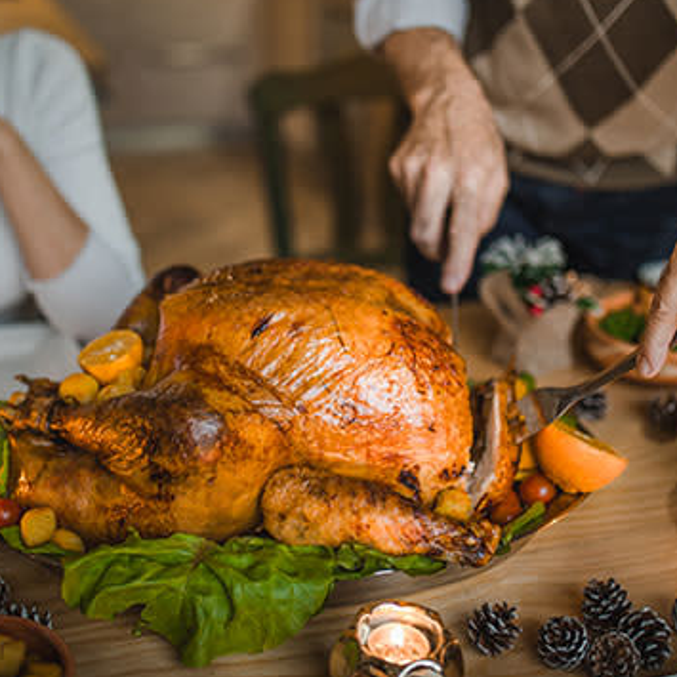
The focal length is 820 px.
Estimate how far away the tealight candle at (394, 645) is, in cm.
67.0
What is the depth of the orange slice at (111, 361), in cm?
101.8
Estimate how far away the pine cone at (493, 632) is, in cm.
77.8
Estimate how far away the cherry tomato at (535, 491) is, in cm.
93.9
